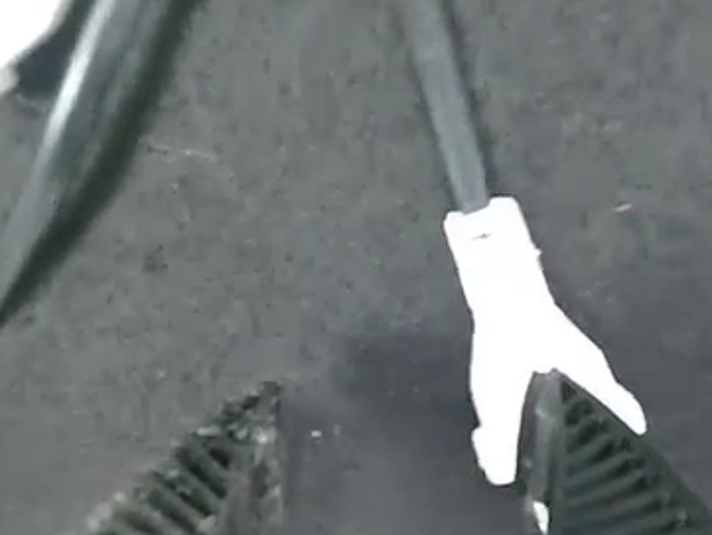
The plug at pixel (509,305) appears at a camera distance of 0.123m.
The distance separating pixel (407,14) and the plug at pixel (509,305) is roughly 0.041m.
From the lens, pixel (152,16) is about 0.114m away.
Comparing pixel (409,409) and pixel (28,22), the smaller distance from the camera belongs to pixel (28,22).
